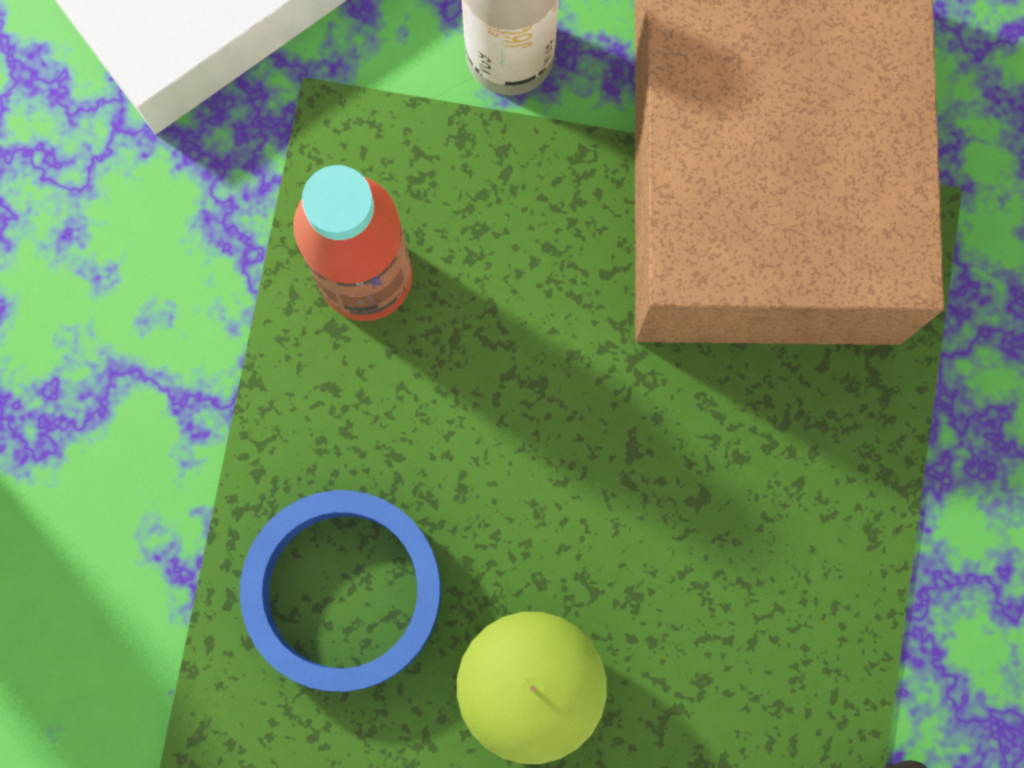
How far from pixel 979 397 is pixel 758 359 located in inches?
4.53

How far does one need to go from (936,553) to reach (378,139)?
0.358 meters

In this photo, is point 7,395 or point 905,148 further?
point 7,395

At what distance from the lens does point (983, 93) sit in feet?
2.802

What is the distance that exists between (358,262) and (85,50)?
239mm

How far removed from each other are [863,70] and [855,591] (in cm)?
25.7

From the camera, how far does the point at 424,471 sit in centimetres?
81.7

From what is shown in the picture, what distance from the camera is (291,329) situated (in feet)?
2.721

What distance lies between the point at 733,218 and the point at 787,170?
3.5cm

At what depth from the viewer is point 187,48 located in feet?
2.665

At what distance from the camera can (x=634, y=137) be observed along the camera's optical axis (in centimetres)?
84.7

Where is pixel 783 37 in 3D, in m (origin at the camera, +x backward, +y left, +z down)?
(-0.766, -0.130, -0.165)

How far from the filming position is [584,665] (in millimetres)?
745

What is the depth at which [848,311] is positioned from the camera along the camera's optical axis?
75.1 centimetres

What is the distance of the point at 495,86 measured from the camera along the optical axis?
2.768ft

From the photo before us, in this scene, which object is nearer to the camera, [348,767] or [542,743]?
[542,743]

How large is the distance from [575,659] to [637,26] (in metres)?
0.330

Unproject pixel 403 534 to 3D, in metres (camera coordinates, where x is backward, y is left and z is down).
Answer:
(-0.788, 0.053, 0.074)

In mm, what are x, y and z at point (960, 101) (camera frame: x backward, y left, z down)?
(-853, -238, -150)

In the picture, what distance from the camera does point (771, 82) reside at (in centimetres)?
76.2
